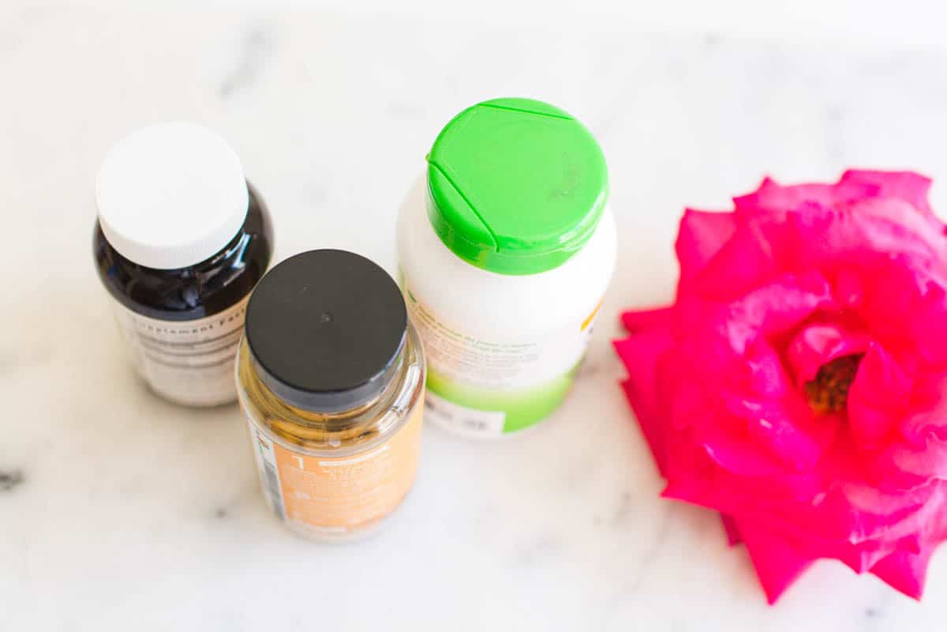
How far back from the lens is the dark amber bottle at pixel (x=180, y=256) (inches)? ~17.9 in
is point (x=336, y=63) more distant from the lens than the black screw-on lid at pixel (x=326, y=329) yes
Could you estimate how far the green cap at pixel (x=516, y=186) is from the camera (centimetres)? ~45.6 cm
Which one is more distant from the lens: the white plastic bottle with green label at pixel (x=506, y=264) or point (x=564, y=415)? point (x=564, y=415)
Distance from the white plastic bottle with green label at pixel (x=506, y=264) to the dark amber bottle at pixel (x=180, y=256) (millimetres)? ~92 mm
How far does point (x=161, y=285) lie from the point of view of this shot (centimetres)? ~47.2 cm
